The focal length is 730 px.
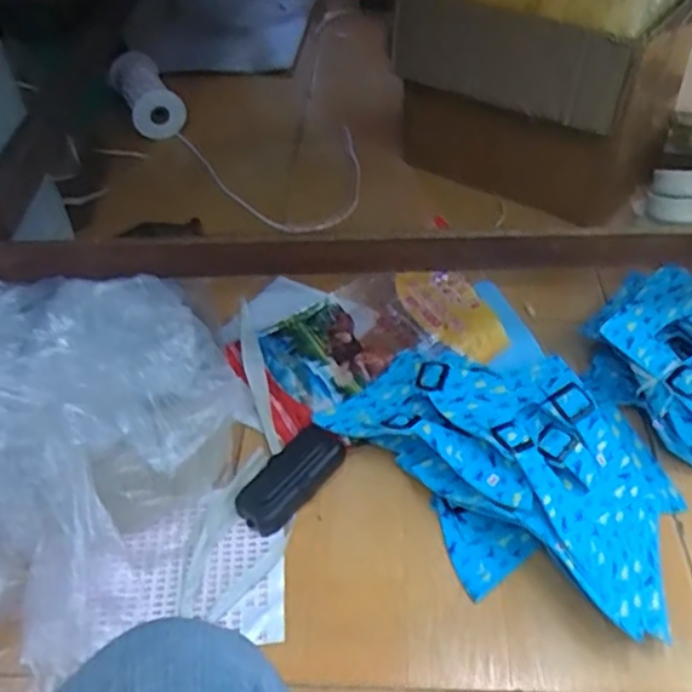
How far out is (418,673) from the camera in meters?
0.58

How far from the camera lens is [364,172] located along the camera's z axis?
105.9 cm

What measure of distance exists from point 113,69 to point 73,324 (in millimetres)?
807

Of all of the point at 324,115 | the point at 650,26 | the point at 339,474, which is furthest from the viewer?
the point at 324,115

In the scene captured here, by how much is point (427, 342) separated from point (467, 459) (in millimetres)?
164

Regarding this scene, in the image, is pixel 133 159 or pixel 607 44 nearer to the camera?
pixel 607 44

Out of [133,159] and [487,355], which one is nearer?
[487,355]

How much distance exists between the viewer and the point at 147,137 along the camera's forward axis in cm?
115.8

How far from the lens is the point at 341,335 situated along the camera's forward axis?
0.79 meters

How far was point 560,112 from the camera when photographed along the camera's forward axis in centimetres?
84.7

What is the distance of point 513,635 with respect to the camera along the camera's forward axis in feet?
1.97

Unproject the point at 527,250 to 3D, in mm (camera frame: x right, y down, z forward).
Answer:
(167, -88, 668)

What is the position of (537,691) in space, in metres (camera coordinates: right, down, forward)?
(0.146, 0.263, 0.571)

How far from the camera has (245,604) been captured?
0.62m

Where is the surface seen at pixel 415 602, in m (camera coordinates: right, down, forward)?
(0.058, 0.214, 0.623)

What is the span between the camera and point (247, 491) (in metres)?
0.68

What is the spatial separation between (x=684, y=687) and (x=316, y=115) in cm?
102.4

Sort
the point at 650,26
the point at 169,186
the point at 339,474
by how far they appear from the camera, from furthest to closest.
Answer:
the point at 169,186
the point at 650,26
the point at 339,474

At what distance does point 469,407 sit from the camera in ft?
2.22

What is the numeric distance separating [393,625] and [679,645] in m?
0.22

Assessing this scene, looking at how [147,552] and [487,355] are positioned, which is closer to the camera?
[147,552]

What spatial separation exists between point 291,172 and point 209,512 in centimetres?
62.4

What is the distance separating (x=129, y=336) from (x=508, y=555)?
388mm
